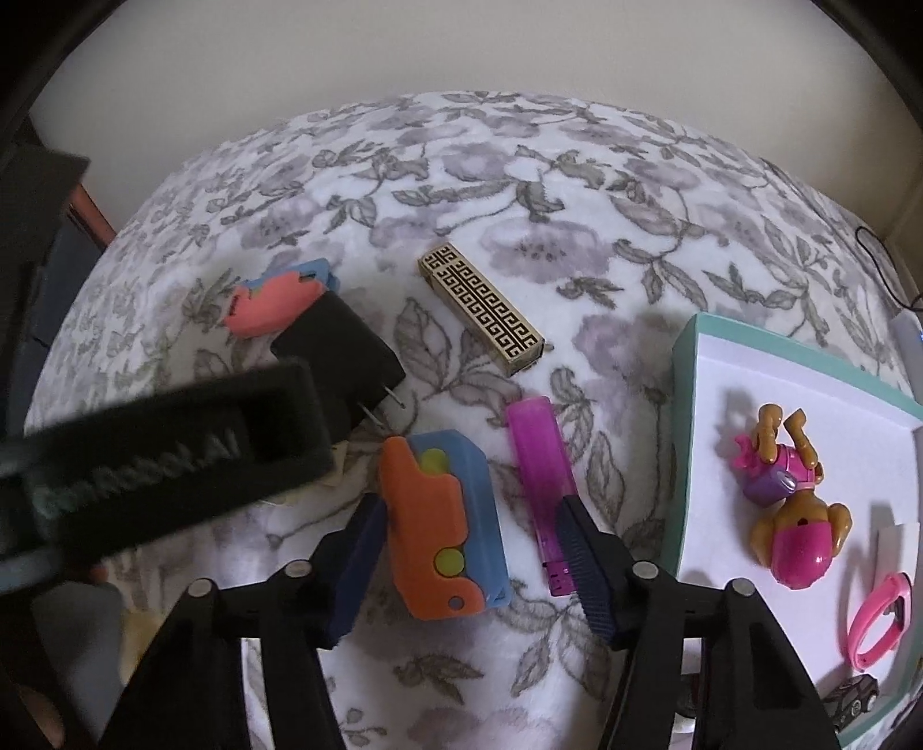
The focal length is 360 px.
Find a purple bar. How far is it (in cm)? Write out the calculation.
Position in the image: (539, 461)
Edges: (526, 501), (576, 489)
Apparent size = √((576 − 526)² + (501 − 489)²) = 51 px
Physical size ≈ 2.0 cm
Distance = focal length × physical size ÷ apparent size = 360 × 2.0 ÷ 51 = 14.1 cm
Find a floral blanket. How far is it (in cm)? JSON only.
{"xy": [519, 172], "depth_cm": 21.8}
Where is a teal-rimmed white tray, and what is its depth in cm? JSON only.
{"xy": [686, 404], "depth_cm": 12.3}
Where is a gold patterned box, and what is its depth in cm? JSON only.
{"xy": [481, 308], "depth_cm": 16.0}
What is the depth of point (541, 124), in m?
0.255
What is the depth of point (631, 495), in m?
0.136
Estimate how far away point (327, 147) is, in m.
0.286
